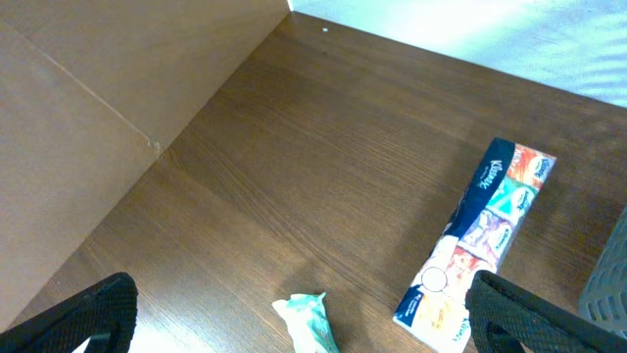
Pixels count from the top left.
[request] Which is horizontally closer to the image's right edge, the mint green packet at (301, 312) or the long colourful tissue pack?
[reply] The long colourful tissue pack.
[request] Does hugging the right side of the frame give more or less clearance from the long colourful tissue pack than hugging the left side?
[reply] Less.
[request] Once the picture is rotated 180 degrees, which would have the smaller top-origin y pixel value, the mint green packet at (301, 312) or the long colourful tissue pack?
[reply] The mint green packet.
